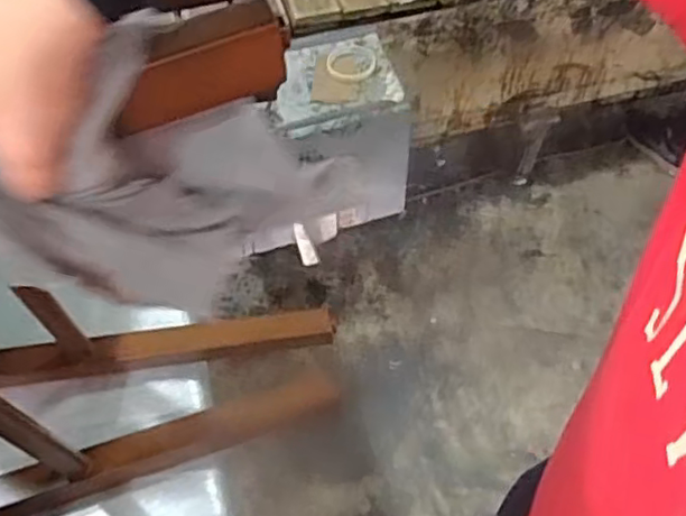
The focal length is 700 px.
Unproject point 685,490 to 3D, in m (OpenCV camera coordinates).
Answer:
(0.106, 0.072, 0.214)

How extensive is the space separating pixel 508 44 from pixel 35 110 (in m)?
1.346

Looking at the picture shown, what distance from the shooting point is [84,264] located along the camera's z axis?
37.7 centimetres

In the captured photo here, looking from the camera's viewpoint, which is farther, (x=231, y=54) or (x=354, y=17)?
(x=354, y=17)

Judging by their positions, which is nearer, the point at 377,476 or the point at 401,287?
the point at 377,476

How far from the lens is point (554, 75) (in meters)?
1.589

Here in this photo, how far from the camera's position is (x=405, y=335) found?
160.9 cm

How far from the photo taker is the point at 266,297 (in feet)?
5.369

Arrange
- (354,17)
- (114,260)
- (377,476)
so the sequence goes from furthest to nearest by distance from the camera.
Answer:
(377,476) → (354,17) → (114,260)

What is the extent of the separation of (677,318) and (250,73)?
0.759 ft

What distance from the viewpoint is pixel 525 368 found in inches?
59.75

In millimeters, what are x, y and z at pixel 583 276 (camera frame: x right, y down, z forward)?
(572, 44, 1653)

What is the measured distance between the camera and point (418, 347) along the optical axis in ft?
5.229

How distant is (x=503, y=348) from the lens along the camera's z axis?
1.576 meters

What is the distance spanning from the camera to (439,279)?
169.7 centimetres

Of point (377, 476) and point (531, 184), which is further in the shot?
point (531, 184)

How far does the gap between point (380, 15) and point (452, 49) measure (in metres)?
0.198

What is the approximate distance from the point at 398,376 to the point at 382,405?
0.073m

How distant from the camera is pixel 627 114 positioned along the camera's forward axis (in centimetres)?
186.9

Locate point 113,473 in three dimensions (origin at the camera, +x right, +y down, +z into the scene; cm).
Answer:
(-22.8, 21.4, 69.1)

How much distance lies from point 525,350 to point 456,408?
209mm

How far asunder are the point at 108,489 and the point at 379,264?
1088 mm

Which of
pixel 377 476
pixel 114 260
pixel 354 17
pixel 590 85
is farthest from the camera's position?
pixel 590 85
